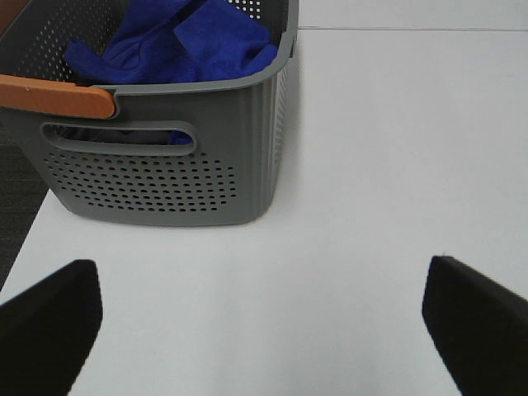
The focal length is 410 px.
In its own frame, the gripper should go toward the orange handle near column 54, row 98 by 14.0 centimeters to the left and 2.5 centimeters up.
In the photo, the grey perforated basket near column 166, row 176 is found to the left of the gripper.
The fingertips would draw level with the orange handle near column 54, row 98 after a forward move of 18.3 centimeters.
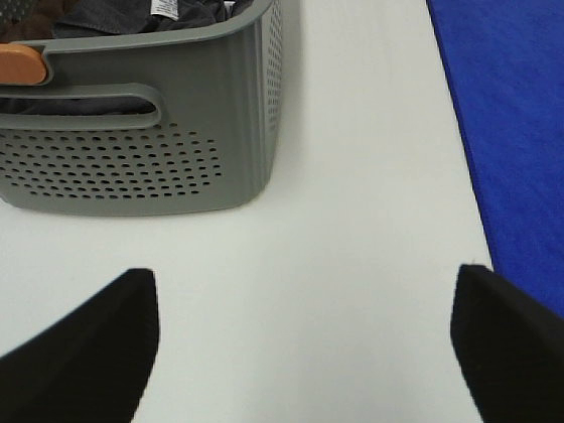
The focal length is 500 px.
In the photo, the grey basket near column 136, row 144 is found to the left of the gripper.
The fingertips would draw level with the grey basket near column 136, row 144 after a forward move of 21.5 centimeters.
